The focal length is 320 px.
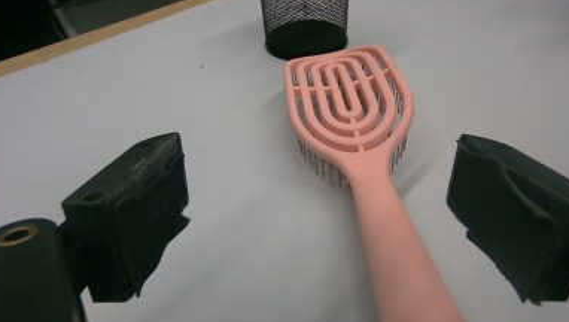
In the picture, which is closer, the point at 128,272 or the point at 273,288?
the point at 128,272

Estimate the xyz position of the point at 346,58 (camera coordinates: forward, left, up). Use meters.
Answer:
(0.226, -0.043, 0.071)

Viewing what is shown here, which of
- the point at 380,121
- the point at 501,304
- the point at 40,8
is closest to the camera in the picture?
the point at 501,304

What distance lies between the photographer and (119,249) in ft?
0.224

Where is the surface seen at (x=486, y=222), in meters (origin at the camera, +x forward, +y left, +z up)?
(0.079, -0.051, -0.016)

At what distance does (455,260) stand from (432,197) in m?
0.039

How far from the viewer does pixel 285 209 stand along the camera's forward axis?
0.185 meters

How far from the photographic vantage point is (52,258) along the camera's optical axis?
2.29 inches

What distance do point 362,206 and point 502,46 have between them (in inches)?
10.16

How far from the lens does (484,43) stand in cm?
30.2

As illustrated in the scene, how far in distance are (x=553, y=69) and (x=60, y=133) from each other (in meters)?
0.404

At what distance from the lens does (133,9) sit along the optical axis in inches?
62.26

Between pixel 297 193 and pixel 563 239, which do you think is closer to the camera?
pixel 563 239

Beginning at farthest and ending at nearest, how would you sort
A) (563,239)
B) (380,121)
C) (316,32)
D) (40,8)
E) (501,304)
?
(40,8), (316,32), (380,121), (501,304), (563,239)

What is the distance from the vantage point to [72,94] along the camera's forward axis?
29.4 cm

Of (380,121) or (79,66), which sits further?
(79,66)

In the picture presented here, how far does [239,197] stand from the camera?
19.4cm

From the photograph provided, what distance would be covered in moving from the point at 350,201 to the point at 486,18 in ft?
0.975

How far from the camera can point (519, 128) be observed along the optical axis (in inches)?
8.51

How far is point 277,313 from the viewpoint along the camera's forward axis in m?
0.144

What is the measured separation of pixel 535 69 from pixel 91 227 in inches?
13.18

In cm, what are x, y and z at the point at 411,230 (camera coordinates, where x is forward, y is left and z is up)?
(13.6, -5.4, -3.0)

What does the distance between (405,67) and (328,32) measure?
3.41 inches
